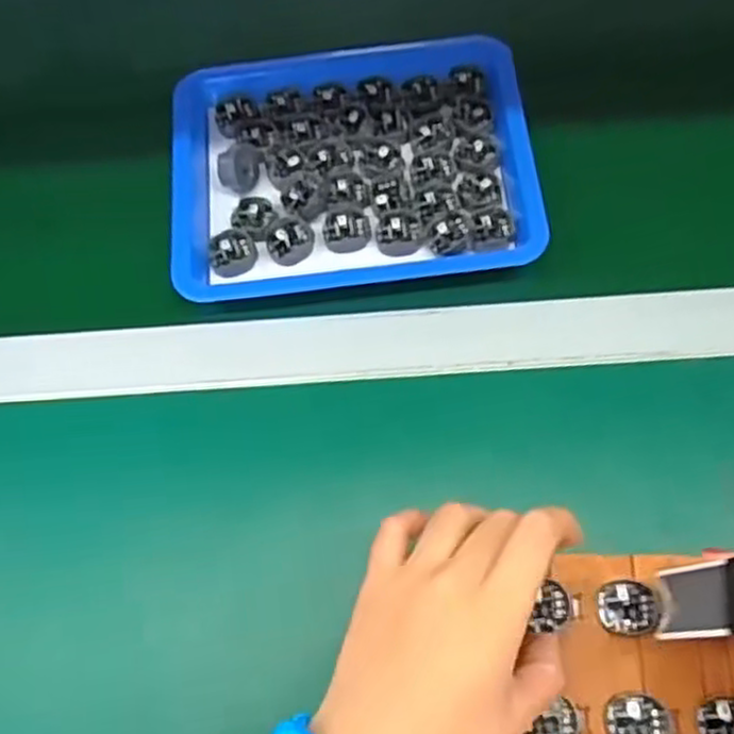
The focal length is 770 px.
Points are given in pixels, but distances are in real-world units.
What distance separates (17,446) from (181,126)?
21.8 centimetres

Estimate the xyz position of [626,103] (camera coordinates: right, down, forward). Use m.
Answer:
(0.433, -0.440, 1.296)

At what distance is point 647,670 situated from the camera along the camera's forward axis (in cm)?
35.1

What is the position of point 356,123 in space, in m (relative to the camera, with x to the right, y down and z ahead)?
(-0.006, -0.155, 0.497)

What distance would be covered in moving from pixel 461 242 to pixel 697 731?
0.914ft

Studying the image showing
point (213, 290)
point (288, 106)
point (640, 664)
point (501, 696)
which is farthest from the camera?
point (288, 106)

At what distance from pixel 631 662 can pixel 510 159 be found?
293mm

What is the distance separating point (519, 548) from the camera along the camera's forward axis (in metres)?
0.299

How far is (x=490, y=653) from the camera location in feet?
0.937

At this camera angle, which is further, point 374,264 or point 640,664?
point 374,264

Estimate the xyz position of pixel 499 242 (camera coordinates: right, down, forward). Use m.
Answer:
(0.078, -0.074, 0.457)

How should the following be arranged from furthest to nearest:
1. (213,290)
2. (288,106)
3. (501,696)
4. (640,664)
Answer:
1. (288,106)
2. (213,290)
3. (640,664)
4. (501,696)

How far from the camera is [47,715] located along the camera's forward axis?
37.9cm

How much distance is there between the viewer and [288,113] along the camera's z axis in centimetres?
50.7

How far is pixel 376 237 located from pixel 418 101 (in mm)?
103

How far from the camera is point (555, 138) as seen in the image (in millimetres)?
1372

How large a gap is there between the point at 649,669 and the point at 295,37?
1.210m

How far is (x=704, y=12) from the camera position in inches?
44.60

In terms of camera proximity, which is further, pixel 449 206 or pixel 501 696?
pixel 449 206

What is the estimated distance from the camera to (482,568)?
29.6cm

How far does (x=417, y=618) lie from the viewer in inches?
11.49

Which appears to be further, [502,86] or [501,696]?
[502,86]

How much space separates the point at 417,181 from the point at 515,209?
2.46 inches
